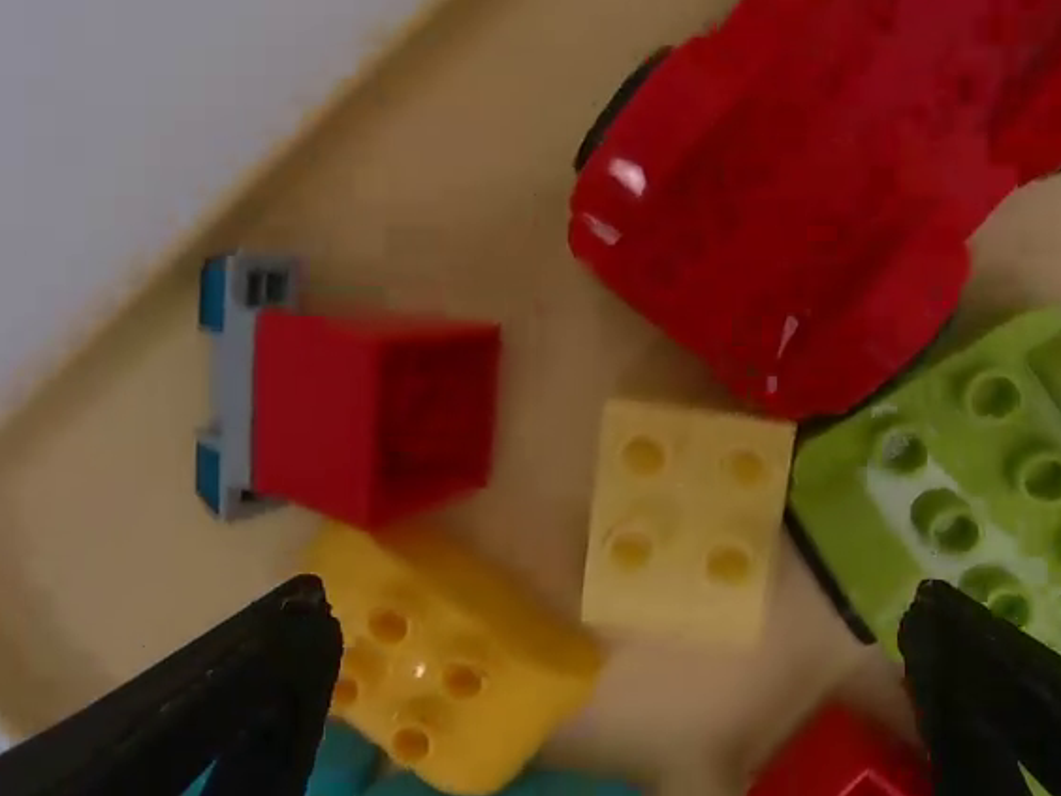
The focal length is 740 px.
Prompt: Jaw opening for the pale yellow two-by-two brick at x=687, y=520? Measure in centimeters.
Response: 3 cm.

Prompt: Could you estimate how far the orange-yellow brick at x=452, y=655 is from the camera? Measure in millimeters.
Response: 134 mm.

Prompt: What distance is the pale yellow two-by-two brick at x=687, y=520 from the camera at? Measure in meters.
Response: 0.13 m.

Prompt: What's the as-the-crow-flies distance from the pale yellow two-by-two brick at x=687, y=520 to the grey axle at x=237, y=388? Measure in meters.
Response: 0.08 m.

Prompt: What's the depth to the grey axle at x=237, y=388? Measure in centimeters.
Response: 13 cm.

